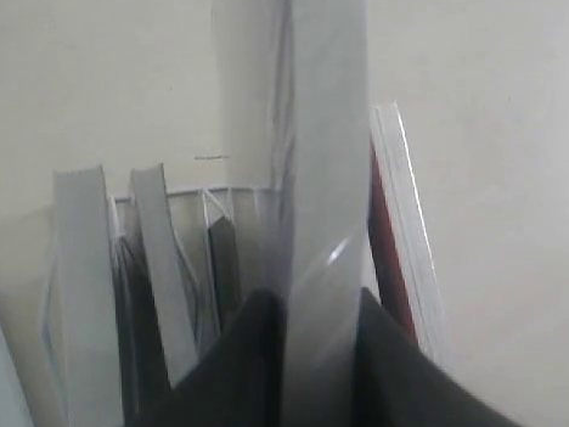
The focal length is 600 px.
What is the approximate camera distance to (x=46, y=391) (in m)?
0.395

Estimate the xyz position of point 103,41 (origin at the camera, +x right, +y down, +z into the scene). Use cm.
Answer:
(-13.8, -13.1, 46.3)

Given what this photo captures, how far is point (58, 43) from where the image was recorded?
45.4 cm

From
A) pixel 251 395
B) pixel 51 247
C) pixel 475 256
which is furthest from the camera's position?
pixel 475 256

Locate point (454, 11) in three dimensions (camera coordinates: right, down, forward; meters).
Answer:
(0.159, -0.189, 0.554)

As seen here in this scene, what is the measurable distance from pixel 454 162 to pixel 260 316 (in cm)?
44.2

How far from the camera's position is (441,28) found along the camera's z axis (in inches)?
21.49

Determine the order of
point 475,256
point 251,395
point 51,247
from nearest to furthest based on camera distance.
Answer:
point 251,395
point 51,247
point 475,256

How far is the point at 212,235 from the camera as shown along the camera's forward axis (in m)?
0.439

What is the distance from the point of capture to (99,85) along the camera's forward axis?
17.84 inches

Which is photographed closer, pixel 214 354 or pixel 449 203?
pixel 214 354

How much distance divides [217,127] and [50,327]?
0.609ft

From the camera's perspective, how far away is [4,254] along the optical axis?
409 millimetres

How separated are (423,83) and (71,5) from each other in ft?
0.971

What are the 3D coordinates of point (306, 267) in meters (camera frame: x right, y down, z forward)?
(0.004, 0.009, 0.096)

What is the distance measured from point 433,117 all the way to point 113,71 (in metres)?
0.268

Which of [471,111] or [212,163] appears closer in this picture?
[212,163]

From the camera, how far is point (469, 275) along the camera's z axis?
1.605 feet

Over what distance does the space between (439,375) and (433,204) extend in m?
0.427

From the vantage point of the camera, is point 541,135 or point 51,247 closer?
point 51,247

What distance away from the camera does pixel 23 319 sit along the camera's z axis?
0.402 m

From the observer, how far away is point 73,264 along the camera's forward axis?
220 mm

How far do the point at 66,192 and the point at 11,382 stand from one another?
217 millimetres
